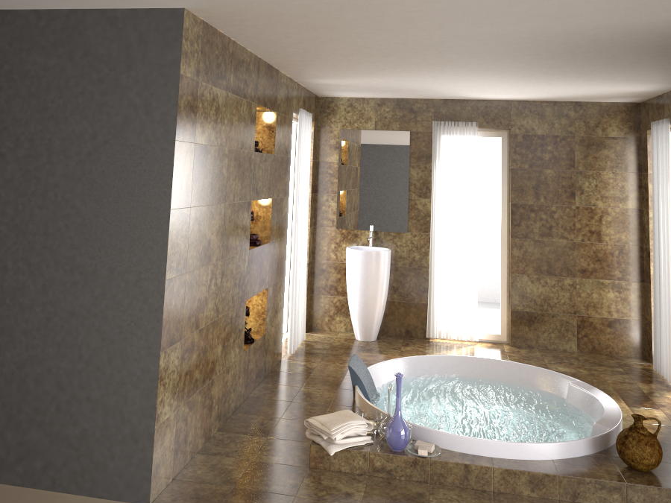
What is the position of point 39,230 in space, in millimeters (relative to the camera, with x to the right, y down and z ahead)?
(-1584, -109, 3503)

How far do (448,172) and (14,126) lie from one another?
14.8ft

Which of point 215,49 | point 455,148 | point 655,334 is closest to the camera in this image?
point 215,49

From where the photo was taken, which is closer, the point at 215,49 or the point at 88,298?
the point at 88,298

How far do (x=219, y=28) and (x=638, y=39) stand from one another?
2.49m

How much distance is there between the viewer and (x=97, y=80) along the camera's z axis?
337cm

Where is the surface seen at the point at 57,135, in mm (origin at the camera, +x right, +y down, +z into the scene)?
(-1512, -615, 3437)

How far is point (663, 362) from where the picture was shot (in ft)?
20.0

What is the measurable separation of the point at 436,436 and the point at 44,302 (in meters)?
2.31

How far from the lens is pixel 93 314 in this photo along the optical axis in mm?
3494

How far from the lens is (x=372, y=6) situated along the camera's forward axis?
3083mm

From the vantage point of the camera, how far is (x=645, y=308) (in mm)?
6692

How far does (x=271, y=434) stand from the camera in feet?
14.6

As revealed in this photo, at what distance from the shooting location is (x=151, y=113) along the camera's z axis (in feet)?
10.9

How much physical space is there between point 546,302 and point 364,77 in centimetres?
305

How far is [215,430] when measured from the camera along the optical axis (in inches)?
175

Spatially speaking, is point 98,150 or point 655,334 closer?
point 98,150

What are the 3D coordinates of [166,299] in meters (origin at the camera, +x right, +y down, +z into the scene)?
(-0.87, 0.24, 3.45)

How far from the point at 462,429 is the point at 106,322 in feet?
7.64

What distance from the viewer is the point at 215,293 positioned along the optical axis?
418 centimetres

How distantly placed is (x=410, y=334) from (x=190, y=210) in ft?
13.0

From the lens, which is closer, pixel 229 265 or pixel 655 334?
pixel 229 265

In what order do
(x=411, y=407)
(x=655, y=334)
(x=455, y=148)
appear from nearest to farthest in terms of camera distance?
(x=411, y=407) → (x=655, y=334) → (x=455, y=148)
